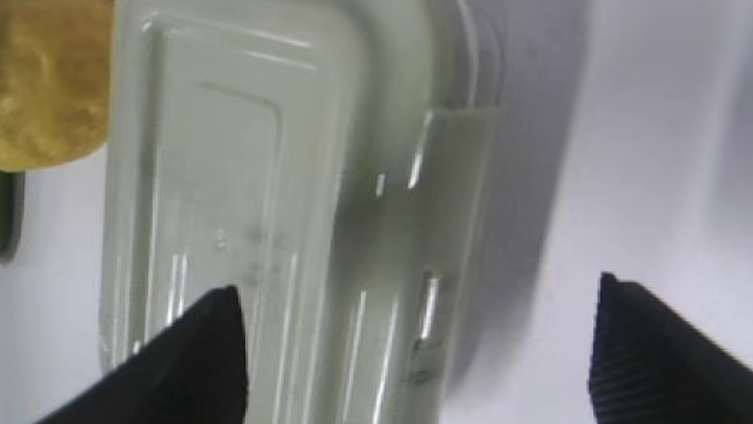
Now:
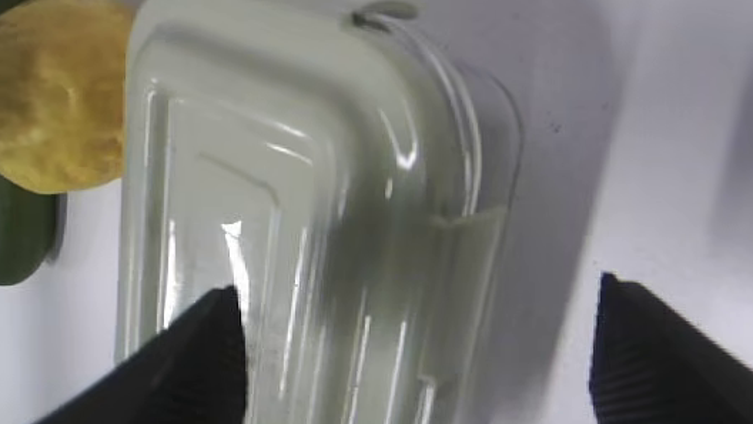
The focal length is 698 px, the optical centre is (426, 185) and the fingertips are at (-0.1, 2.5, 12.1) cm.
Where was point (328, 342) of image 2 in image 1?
[335, 244]
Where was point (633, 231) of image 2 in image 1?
[610, 143]
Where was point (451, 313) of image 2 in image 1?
[453, 208]
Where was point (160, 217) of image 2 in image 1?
[154, 156]
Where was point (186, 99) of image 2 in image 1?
[184, 28]
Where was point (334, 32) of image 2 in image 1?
out of view
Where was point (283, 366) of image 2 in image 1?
[288, 282]
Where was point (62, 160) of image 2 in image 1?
[32, 132]
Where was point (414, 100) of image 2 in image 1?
out of view
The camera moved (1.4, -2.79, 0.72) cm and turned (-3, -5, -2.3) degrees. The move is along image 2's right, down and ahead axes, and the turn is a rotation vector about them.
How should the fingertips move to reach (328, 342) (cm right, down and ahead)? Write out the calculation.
In image 1: (335, 244)
Lens distortion: small
Without the rotation = (335, 244) rotated by (3, 5, 2.3) degrees = (395, 205)
Shift in y = 205 - 342 = -137 px
Pixels from centre = 205 - 185 = 20 px
Depth = (focal length * move down - pixels from centre * move ahead) / shift = (698 * (-2.79) - 20 * 0.72) / (-137) = (-1947.42 - 14.4) / (-137) = -1961.82 / (-137) = 14.3 cm
Right of the camera = (x - centre x) * depth / focal length = (328 - 426) * 14.3 / 698 = -2.0 cm
Down from the camera = (y - centre y) * depth / focal length = (342 - 185) * 14.3 / 698 = 3.2 cm
Offset = (right, down, depth) - fingertips = (-2.0, 3.2, 14.3) - (-0.1, 2.5, 12.1) = (-1.9, 0.7, 2.2) cm
Between the fingers? no
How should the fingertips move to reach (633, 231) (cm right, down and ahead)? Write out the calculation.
In image 1: (610, 143)
Lens distortion: small
Without the rotation = (610, 143) rotated by (3, 5, 2.3) degrees = (680, 113)
Shift in y = 113 - 231 = -118 px
Pixels from centre = 113 - 185 = -72 px
Depth = (focal length * move down - pixels from centre * move ahead) / shift = (698 * (-2.79) - (-72) * 0.72) / (-118) = (-1947.42 - (-51.84)) / (-118) = -1895.58 / (-118) = 16.1 cm
Right of the camera = (x - centre x) * depth / focal length = (633 - 426) * 16.1 / 698 = 4.8 cm
Down from the camera = (y - centre y) * depth / focal length = (231 - 185) * 16.1 / 698 = 1.1 cm
Offset = (right, down, depth) - fingertips = (4.8, 1.1, 16.1) - (-0.1, 2.5, 12.1) = (4.9, -1.4, 4.0) cm
Between the fingers? no
